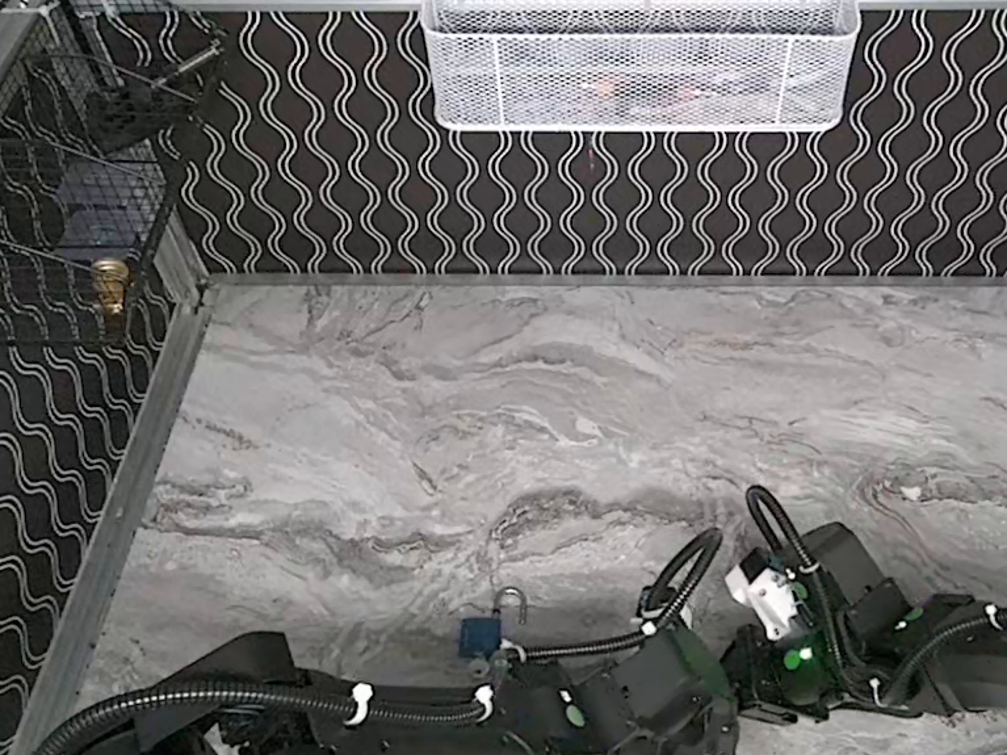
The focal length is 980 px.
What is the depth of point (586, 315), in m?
1.191
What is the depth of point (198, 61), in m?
0.927
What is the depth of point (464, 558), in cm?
98.5
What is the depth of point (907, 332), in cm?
117.2
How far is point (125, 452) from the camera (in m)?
1.115
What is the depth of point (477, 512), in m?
1.016
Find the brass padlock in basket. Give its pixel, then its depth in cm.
(110, 273), 82.6 cm
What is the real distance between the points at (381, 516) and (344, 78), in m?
0.470
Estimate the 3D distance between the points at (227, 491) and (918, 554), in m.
0.719
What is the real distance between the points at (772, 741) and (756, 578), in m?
0.147
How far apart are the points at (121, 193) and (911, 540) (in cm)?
84.3
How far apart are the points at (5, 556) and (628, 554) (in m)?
0.582
